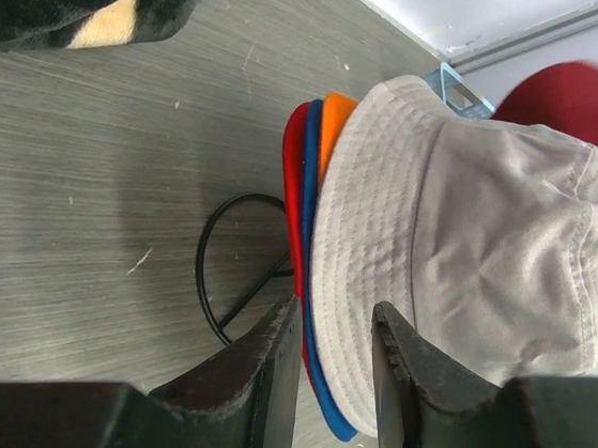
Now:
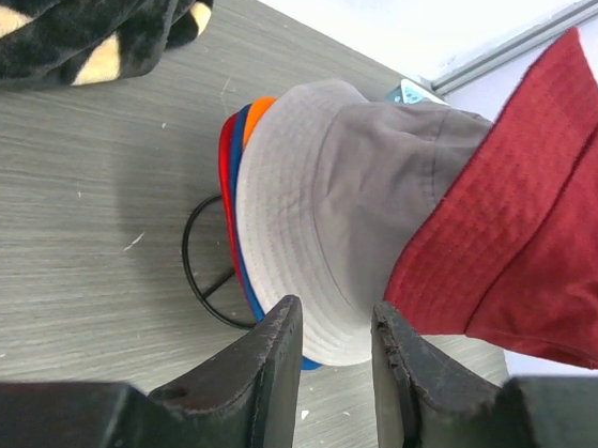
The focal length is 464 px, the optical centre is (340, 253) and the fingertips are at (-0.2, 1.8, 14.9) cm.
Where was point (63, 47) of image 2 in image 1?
[71, 6]
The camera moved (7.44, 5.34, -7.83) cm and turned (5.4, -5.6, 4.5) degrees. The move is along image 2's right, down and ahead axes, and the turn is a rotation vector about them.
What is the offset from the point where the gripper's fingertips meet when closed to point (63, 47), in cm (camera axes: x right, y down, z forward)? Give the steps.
In image 1: (71, 6)
Lens distortion: small
With the camera's turn undone = (71, 6) rotated by (-5.4, 5.6, -4.5) degrees = (123, 88)
Parallax in x = 123 - 63 = 60 px
Pixels from centre = 123 - 340 = -217 px
Depth = (focal length * move right - pixels from centre * move ahead) / parallax = (464 * 7.44 - (-217) * (-7.83)) / 60 = (3452.16 - 1699.11) / 60 = 1753.05 / 60 = 29.2 cm
Right of the camera: about -17.7 cm
Down from the camera: about -13.1 cm
Offset = (right, down, depth) - fingertips = (-17.7, -13.1, 29.2) - (-0.2, 1.8, 14.9) = (-17.5, -14.9, 14.3) cm
Between the fingers? no
